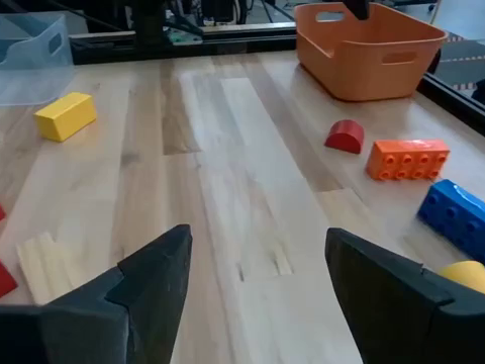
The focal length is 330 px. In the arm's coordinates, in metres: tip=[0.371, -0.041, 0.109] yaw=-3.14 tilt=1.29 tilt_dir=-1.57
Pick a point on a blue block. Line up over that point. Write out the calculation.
Blue block: pixel (482, 232)
Spot straight below the gripper: below the image
Gap right in the image ~ 0.164 m
Gap up in the image ~ 0.088 m
Image right, in the arm's axes = (cos(yaw), sin(yaw)) = (cos(-3.14), sin(-3.14)) = (-1.000, -0.002)
Image up, in the arm's axes = (-sin(yaw), cos(yaw)) = (0.002, -1.000)
Move = gap right * image right + gap up * image up = 0.164 * (-1.000, -0.002) + 0.088 * (0.002, -1.000) = (-0.164, -0.088) m
Target = tip + move = (0.371, -0.041) + (-0.164, -0.088) = (0.207, -0.129) m
Distance to move = sqrt((-0.164)**2 + (-0.088)**2) = 0.186 m
Already lined up (within 0.02 m)? 0.186 >= 0.02, so no
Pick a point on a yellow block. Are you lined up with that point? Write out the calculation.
Yellow block: pixel (69, 114)
Spot straight below the gripper: below the image
Gap right in the image ~ -0.190 m
Gap up in the image ~ 0.258 m
Image right, in the arm's axes = (cos(yaw), sin(yaw)) = (cos(-3.14), sin(-3.14)) = (-1.000, -0.002)
Image up, in the arm's axes = (-sin(yaw), cos(yaw)) = (0.002, -1.000)
Move = gap right * image right + gap up * image up = -0.190 * (-1.000, -0.002) + 0.258 * (0.002, -1.000) = (0.191, -0.258) m
Target = tip + move = (0.371, -0.041) + (0.191, -0.258) = (0.562, -0.299) m
Distance to move = sqrt(0.191**2 + (-0.258)**2) = 0.321 m
Lined up (within 0.02 m)? 0.321 >= 0.02, so no
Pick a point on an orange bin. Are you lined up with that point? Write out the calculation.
Orange bin: pixel (368, 56)
Spot straight below the gripper: below the image
Gap right in the image ~ 0.148 m
Gap up in the image ~ 0.318 m
Image right, in the arm's axes = (cos(yaw), sin(yaw)) = (cos(-3.14), sin(-3.14)) = (-1.000, -0.002)
Image up, in the arm's axes = (-sin(yaw), cos(yaw)) = (0.002, -1.000)
Move = gap right * image right + gap up * image up = 0.148 * (-1.000, -0.002) + 0.318 * (0.002, -1.000) = (-0.147, -0.318) m
Target = tip + move = (0.371, -0.041) + (-0.147, -0.318) = (0.224, -0.359) m
Distance to move = sqrt((-0.147)**2 + (-0.318)**2) = 0.350 m
Lined up (within 0.02 m)? 0.350 >= 0.02, so no
